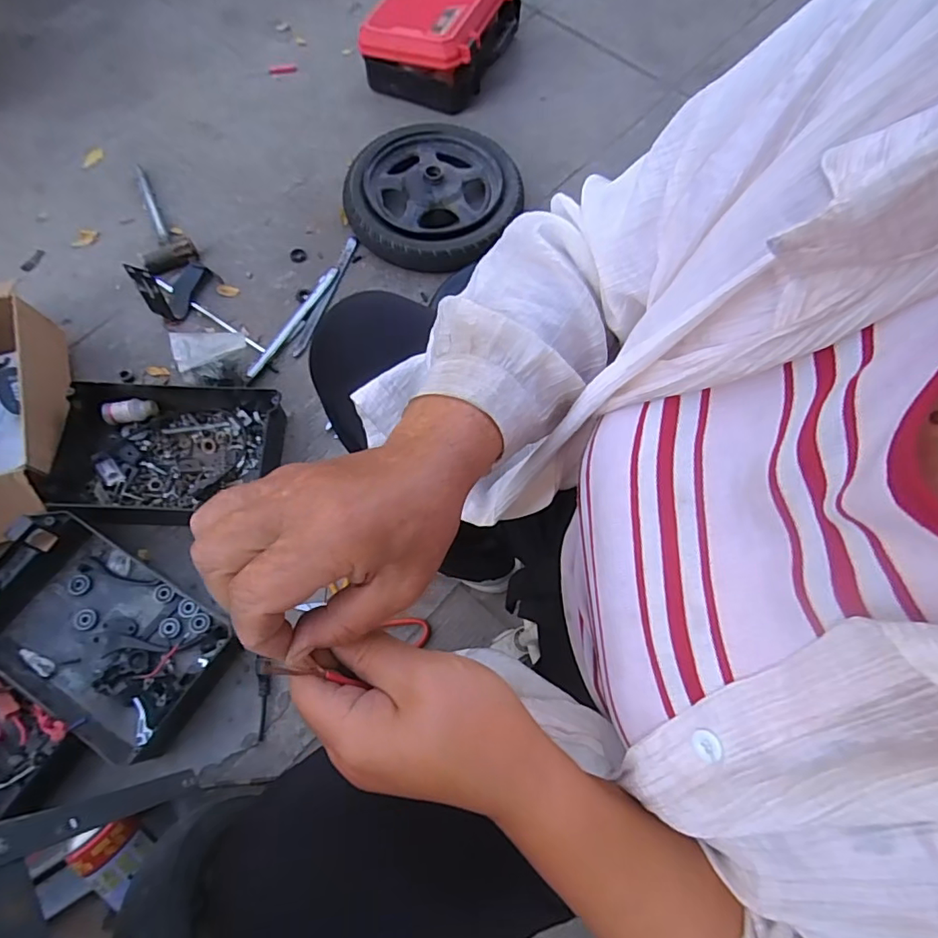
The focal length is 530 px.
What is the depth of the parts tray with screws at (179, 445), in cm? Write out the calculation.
Opposite edges: (56, 453), (282, 461)
Real span across the view ≈ 36.8 cm
Apparent span = √((282 - 56)² + (461 - 453)²) = 226 px
Depth = focal length · real span / apparent span = 530 · 36.8 / 226 = 86.3 cm
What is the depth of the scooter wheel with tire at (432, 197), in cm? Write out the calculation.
Opposite edges: (342, 197), (523, 197)
Real span across the view ≈ 36.5 cm
Apparent span = 523 - 342 = 181 px
Depth = focal length · real span / apparent span = 530 · 36.5 / 181 = 106.9 cm
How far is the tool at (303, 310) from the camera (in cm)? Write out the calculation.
Opposite edges: (358, 244), (251, 383)
Real span across the view ≈ 32.8 cm
Apparent span = √((358 - 251)² + (383 - 244)²) = 175 px
Depth = focal length · real span / apparent span = 530 · 32.8 / 175 = 99.3 cm
